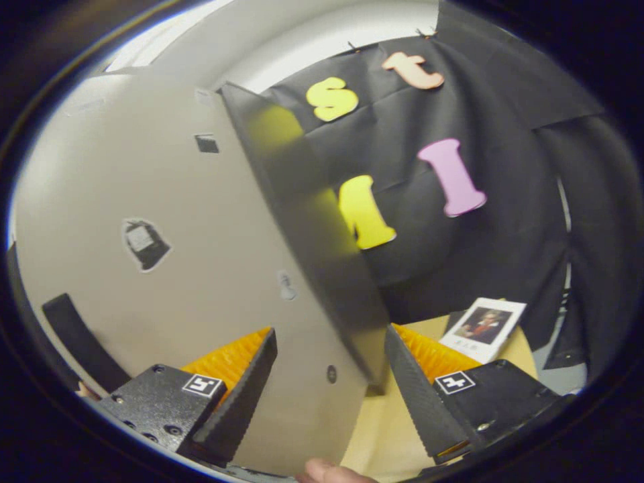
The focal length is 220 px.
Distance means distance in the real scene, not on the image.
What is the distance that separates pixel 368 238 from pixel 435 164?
36.1 centimetres

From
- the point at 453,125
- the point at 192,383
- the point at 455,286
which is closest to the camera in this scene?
the point at 192,383

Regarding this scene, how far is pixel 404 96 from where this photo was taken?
20.02 inches

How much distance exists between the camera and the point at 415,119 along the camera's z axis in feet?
1.734

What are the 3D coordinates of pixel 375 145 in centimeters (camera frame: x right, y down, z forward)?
(17.2, -35.5, 62.5)

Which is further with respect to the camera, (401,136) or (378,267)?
(378,267)

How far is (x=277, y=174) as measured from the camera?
1.077ft

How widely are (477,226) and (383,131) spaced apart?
0.458m

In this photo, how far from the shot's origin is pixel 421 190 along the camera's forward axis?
0.603 metres

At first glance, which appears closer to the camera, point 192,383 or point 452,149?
point 192,383

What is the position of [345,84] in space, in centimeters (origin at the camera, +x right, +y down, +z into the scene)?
(7.6, -62.9, 56.4)

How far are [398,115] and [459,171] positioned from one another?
0.913 ft

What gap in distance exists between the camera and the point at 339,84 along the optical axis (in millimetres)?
567

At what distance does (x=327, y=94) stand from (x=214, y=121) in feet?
1.816

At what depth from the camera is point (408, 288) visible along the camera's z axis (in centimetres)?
72.3

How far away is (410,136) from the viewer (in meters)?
0.561

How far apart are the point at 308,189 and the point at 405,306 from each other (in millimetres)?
623

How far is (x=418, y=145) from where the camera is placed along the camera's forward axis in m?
0.560

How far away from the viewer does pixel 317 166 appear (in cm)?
53.7

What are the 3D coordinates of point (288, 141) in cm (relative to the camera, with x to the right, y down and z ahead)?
(-7.4, -24.3, 41.5)

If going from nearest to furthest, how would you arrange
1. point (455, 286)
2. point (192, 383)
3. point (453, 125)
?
point (192, 383), point (453, 125), point (455, 286)

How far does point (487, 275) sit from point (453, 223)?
0.249 metres

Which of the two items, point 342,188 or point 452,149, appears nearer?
point 452,149
